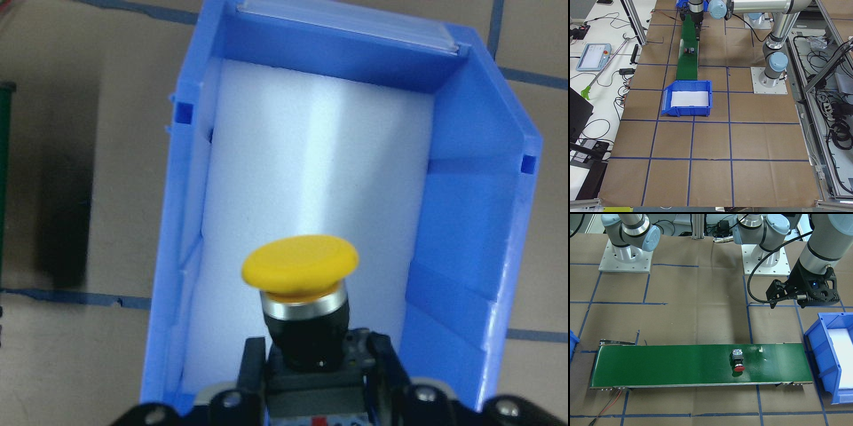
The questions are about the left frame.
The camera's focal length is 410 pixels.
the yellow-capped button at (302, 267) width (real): 1.6in.
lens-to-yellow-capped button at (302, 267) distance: 5.6in.
